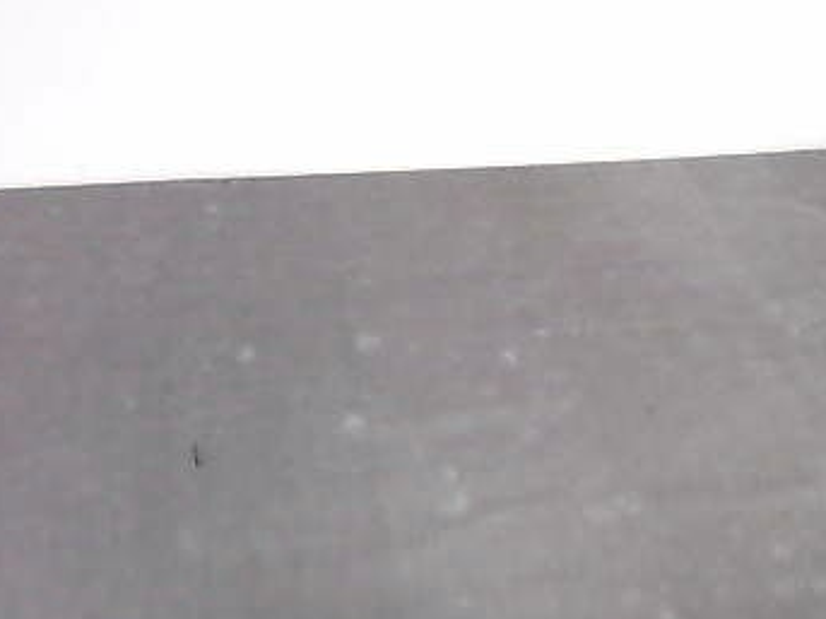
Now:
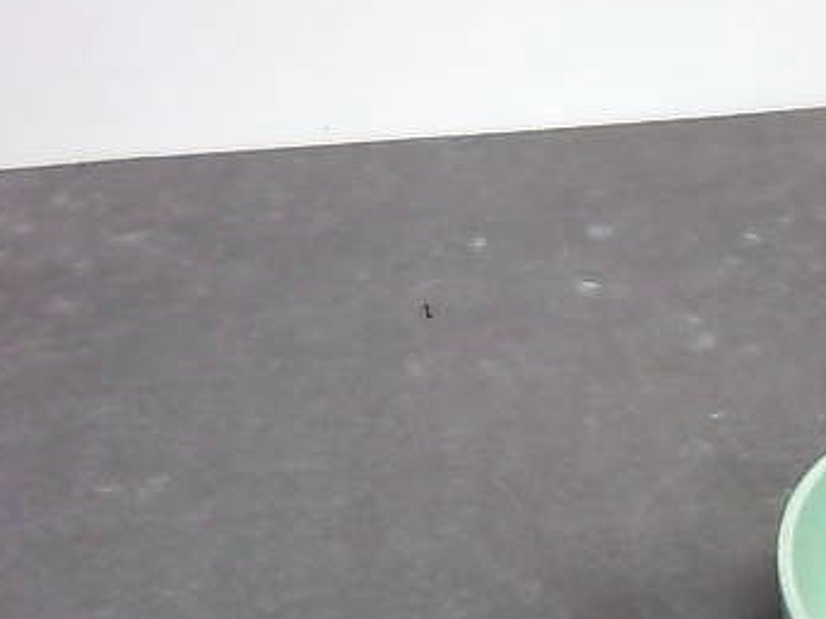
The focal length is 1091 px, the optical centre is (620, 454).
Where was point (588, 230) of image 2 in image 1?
[356, 339]
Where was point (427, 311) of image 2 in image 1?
[196, 457]
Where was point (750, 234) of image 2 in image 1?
[507, 353]
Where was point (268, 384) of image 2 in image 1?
[41, 560]
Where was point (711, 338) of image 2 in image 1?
[464, 500]
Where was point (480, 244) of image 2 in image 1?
[248, 357]
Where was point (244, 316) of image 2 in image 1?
[10, 460]
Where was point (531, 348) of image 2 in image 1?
[298, 510]
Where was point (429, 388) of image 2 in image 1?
[201, 567]
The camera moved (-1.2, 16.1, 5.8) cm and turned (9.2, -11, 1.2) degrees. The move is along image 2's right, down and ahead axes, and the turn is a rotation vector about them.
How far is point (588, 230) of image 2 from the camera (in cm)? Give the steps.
Match in image 1: (356, 339)
Lens distortion: small
Without the rotation = (356, 339) rotated by (-9.2, 11, -1.2) degrees = (571, 519)
Parallax in y = 519 - 230 = 289 px
Pixels from centre = 519 - 454 = 65 px
Depth = (focal length · move down - pixels from centre · move ahead) / parallax = (1091 · 16.1 - 65 · 5.8) / 289 = (17565.1 - 377) / 289 = 17188.1 / 289 = 59.5 cm
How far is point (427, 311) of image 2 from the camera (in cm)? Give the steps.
Match in image 1: (196, 457)
Lens distortion: small
Without the rotation = (196, 457) rotated by (-9.2, 11, -1.2) degrees = (421, 636)
Parallax in y = 636 - 311 = 325 px
Pixels from centre = 636 - 454 = 182 px
Depth = (focal length · move down - pixels from centre · move ahead) / parallax = (1091 · 16.1 - 182 · 5.8) / 325 = (17565.1 - 1055.6) / 325 = 16509.5 / 325 = 50.8 cm
